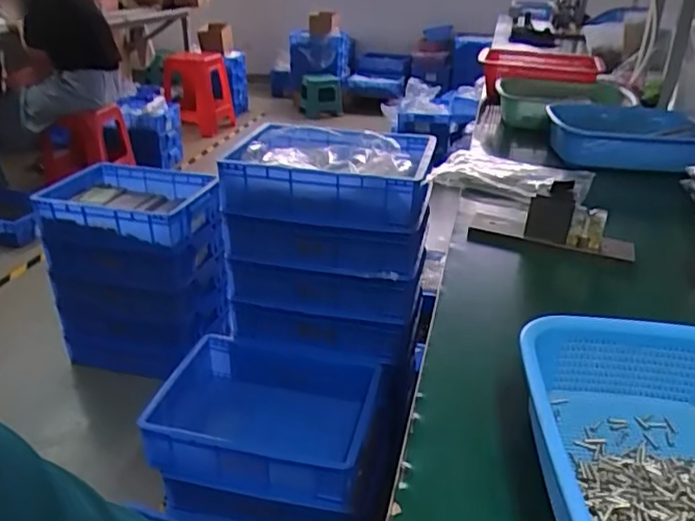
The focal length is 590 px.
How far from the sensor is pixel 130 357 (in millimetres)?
1666

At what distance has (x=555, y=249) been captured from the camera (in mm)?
775

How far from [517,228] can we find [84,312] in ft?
4.035

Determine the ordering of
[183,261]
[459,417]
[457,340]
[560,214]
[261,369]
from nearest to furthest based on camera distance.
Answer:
[459,417] < [457,340] < [560,214] < [261,369] < [183,261]

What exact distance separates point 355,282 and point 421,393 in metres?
0.701

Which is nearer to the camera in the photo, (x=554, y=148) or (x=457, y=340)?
(x=457, y=340)

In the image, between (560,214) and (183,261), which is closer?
(560,214)

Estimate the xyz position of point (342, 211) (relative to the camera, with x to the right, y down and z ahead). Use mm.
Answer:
(-9, -97, 1170)

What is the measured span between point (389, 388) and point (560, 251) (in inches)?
24.29

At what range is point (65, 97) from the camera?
2.465 m

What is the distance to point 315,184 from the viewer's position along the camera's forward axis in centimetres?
114.3

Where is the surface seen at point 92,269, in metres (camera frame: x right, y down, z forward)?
(-0.654, 0.023, 1.523)

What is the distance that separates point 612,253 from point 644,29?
1071 millimetres

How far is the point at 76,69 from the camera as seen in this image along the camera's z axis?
8.009ft

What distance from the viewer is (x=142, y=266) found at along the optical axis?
1494 mm

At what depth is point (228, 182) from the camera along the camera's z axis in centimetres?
119.3

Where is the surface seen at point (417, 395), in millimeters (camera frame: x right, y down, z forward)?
(62, 118, 521)

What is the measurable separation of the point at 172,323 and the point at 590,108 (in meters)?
1.115

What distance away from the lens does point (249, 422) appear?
132.2 centimetres

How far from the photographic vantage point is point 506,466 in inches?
18.37

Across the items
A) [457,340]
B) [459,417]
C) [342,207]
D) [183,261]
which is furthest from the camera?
[183,261]

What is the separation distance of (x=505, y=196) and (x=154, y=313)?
3.200 ft

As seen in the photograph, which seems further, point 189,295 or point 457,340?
point 189,295
